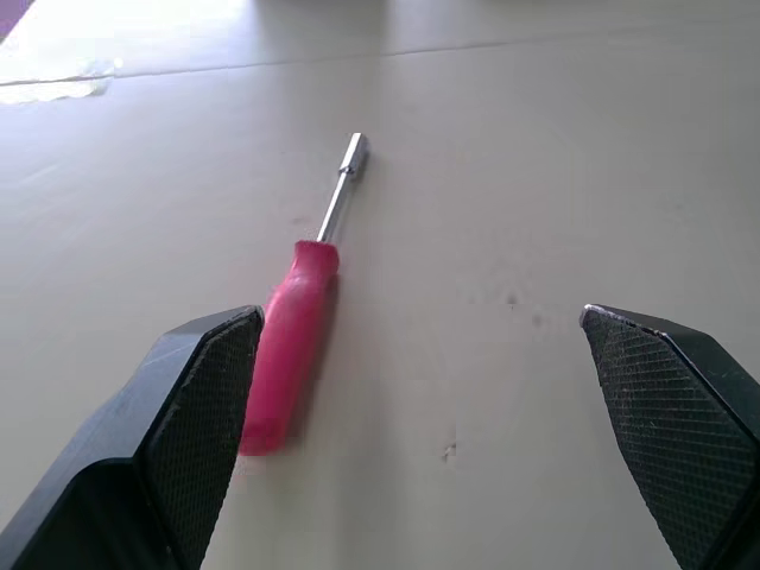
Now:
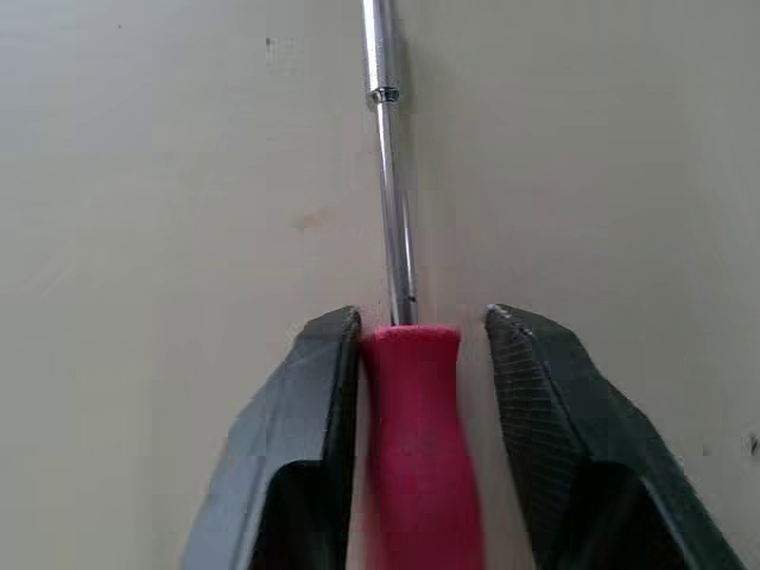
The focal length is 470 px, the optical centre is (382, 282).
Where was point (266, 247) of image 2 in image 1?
[262, 229]
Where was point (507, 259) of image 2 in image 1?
[381, 232]
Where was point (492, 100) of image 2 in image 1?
[376, 172]
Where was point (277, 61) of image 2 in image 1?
[273, 159]
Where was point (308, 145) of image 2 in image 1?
[286, 190]
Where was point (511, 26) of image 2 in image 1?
[386, 145]
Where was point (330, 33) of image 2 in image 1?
[300, 148]
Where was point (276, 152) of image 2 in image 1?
[270, 193]
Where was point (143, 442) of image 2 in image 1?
[191, 308]
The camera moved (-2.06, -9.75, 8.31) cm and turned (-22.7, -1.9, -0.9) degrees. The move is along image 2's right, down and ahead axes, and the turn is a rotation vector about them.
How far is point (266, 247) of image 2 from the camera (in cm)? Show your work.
Match in image 1: (262, 229)
Lens distortion: small
With the camera's turn undone = (262, 229) rotated by (22.7, 1.9, 0.9) degrees = (266, 19)
Shift in y = 19 - 247 = -228 px
Pixels from centre = 19 - 282 = -263 px
Depth = (focal length * move down - pixels from centre * move ahead) / shift = (470 * (-9.75) - (-263) * 8.31) / (-228) = (-4582.5 - (-2185.53)) / (-228) = -2396.97 / (-228) = 10.5 cm
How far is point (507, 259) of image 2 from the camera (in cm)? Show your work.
Match in image 1: (381, 232)
Lens distortion: small
With the camera's turn undone = (381, 232) rotated by (22.7, 1.9, 0.9) degrees = (400, 24)
Shift in y = 24 - 259 = -235 px
Pixels from centre = 24 - 282 = -258 px
Depth = (focal length * move down - pixels from centre * move ahead) / shift = (470 * (-9.75) - (-258) * 8.31) / (-235) = (-4582.5 - (-2143.98)) / (-235) = -2438.52 / (-235) = 10.4 cm
